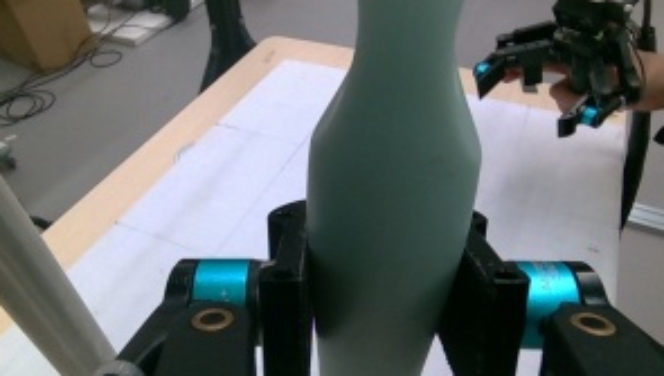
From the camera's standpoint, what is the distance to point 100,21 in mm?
2329

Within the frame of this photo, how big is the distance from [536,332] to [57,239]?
55.4 cm

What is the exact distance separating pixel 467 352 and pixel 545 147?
0.58m

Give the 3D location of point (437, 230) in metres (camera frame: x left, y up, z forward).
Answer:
(-0.017, -0.007, 0.080)

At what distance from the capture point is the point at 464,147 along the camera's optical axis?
0.249ft

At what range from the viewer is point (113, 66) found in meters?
2.10

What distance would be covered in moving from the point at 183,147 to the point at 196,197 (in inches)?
4.46

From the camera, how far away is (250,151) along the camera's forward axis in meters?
0.62

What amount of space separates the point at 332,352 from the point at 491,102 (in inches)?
25.49

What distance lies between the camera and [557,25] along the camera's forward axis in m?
0.47

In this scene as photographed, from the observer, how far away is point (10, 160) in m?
1.60

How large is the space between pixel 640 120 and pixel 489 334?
2.003ft

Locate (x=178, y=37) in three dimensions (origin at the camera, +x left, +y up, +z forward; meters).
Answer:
(0.706, 0.692, 2.279)

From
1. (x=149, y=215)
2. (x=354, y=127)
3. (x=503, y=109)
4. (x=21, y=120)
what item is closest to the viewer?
(x=354, y=127)

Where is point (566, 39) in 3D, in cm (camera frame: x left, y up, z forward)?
(-21.4, 13.5, 45.8)

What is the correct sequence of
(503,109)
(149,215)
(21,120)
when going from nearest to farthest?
(149,215), (503,109), (21,120)

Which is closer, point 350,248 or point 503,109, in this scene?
point 350,248

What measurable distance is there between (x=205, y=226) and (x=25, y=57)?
2.02 meters

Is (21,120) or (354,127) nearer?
(354,127)

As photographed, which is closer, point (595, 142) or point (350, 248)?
point (350, 248)

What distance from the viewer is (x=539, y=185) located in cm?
56.2

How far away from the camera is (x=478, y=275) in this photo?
0.08 metres

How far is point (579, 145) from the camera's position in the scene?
2.012 ft
